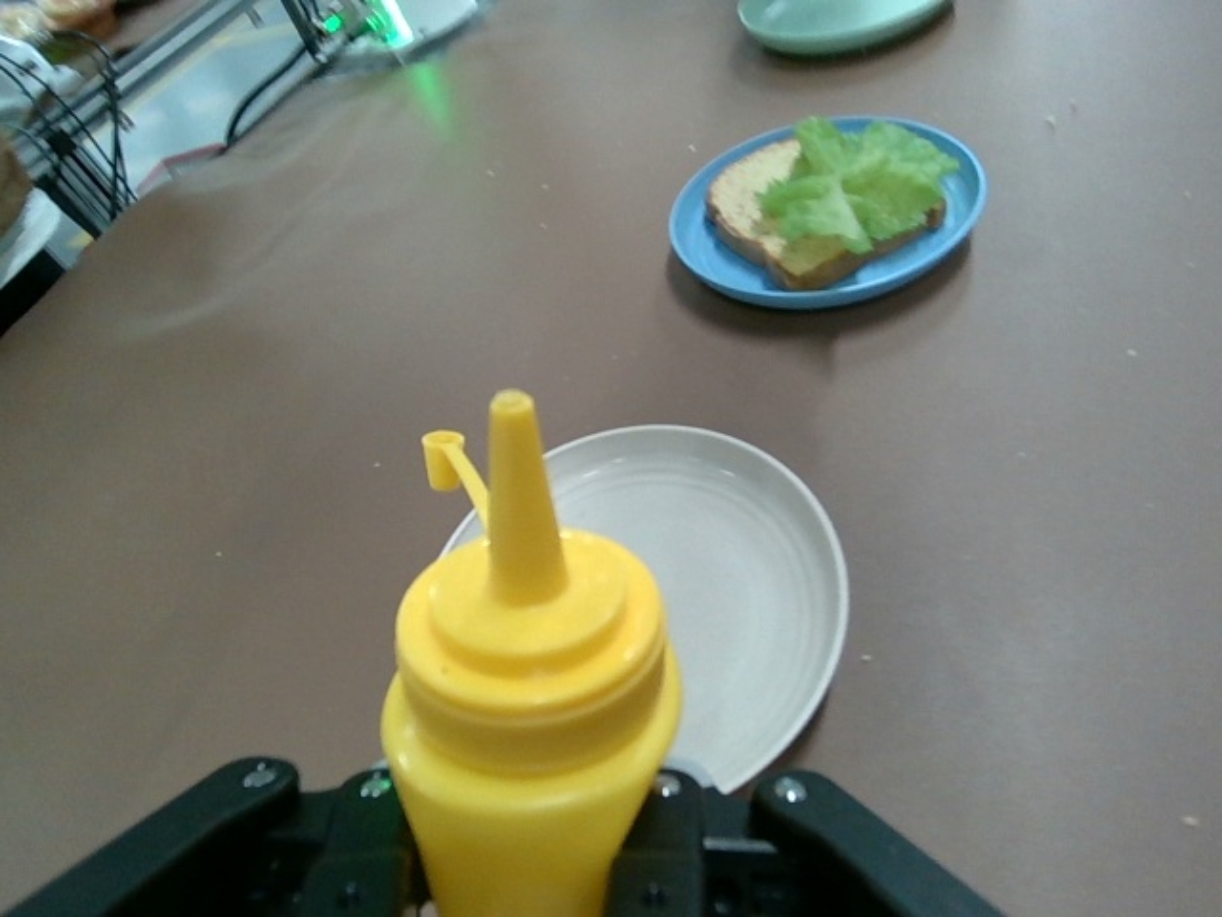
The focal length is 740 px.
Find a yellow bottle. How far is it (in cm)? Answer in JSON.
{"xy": [531, 707], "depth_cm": 9.5}
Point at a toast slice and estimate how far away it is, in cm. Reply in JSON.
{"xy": [812, 262], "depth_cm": 45.1}
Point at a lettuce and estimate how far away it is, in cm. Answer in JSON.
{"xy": [867, 186], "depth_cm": 45.7}
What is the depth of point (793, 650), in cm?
31.1
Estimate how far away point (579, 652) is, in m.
0.099
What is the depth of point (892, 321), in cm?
43.2
